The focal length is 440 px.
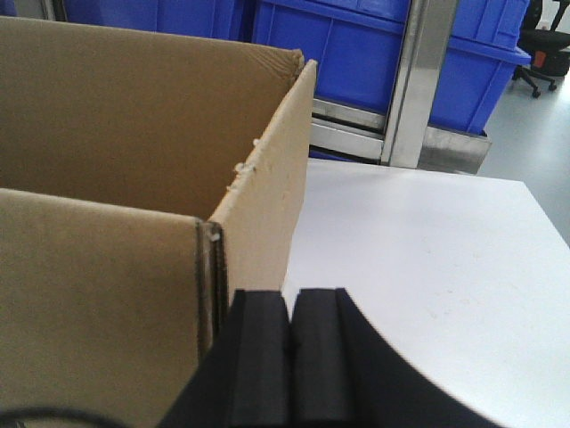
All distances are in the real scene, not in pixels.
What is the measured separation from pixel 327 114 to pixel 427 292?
39.5cm

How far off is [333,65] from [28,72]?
1.637 feet

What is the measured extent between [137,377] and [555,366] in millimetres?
427

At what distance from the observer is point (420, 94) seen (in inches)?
28.25

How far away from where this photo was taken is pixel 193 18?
2.403 feet

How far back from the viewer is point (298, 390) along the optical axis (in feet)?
0.25

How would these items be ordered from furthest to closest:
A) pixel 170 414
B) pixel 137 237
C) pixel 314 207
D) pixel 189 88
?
pixel 314 207 → pixel 189 88 → pixel 137 237 → pixel 170 414

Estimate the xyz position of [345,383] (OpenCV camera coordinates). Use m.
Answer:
(0.010, 0.032, 0.077)

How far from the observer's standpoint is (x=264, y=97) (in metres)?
0.39

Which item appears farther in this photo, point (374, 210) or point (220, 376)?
point (374, 210)

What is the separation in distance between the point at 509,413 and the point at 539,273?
0.22 m

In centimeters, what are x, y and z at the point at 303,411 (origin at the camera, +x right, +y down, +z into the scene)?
(0.3, 3.4, 7.1)

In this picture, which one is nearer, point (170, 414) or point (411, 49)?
point (170, 414)

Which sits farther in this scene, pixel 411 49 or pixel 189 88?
pixel 411 49

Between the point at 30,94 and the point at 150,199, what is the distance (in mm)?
145

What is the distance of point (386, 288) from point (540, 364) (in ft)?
0.54

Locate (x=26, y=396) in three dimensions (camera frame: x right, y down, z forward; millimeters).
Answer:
(-109, 83, 186)

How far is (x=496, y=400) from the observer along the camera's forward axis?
399 mm

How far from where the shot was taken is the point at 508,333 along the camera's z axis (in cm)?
46.7

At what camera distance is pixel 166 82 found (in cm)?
40.0

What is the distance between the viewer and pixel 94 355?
0.16 m

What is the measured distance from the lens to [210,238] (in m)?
0.13

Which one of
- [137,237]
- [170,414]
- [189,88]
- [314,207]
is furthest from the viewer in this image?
[314,207]
